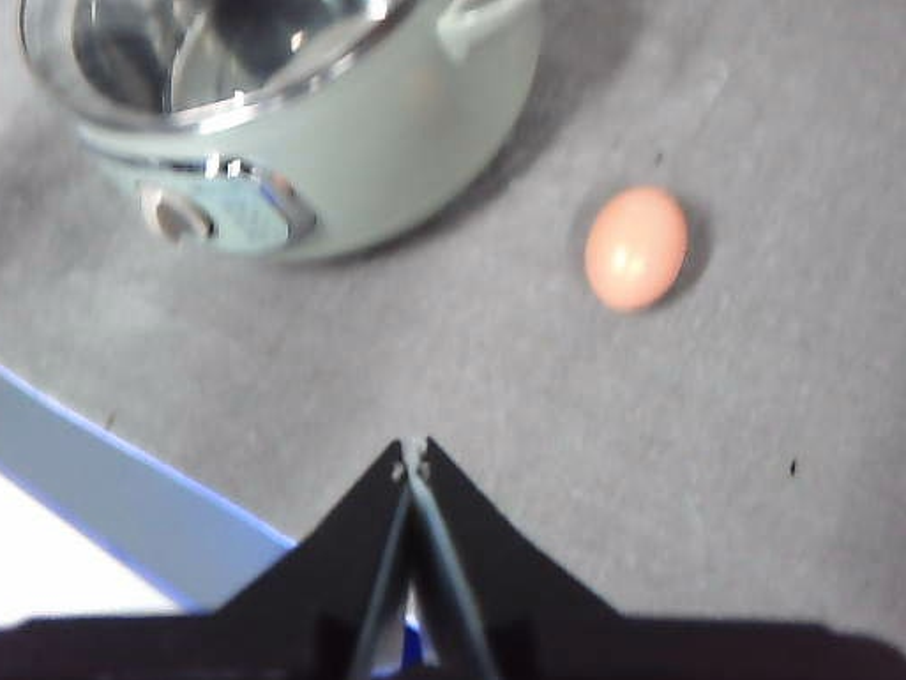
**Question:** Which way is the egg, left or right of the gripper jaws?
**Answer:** Right.

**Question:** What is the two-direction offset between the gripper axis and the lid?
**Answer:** 13.9 cm left, then 6.8 cm up.

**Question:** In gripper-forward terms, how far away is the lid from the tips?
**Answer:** ~40.0 cm.

